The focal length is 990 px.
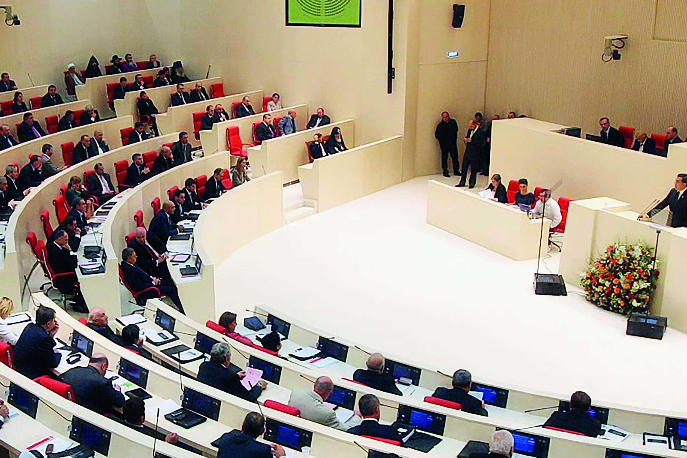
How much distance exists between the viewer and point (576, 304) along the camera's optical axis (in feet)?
43.2

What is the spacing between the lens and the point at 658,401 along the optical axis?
33.8 ft

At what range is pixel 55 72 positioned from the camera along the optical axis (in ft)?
72.4

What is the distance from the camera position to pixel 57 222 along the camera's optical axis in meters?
14.0

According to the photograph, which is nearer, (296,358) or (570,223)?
(296,358)

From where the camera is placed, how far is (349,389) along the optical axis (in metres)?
8.16

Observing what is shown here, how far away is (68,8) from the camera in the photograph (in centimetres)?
2217

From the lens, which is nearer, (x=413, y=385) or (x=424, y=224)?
(x=413, y=385)

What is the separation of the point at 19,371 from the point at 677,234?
26.2ft

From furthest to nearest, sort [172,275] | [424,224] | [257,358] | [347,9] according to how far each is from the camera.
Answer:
[347,9]
[424,224]
[172,275]
[257,358]

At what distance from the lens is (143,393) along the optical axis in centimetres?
751

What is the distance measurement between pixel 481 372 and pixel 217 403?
166 inches

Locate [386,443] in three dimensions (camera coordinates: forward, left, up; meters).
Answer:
(6.96, -0.29, -1.49)

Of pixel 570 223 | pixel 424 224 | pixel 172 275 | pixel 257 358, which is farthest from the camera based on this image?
pixel 424 224

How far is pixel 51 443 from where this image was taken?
6.62m

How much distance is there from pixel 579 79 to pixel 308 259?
732cm

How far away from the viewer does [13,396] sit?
23.6ft

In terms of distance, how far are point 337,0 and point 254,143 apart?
3403 mm

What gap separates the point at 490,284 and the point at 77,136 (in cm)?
787

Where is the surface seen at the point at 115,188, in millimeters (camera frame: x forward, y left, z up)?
(15568, 3642, 645)

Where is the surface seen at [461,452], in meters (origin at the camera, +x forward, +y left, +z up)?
(7.23, -0.83, -1.60)

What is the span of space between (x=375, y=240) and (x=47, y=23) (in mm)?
10545

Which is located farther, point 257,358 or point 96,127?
point 96,127
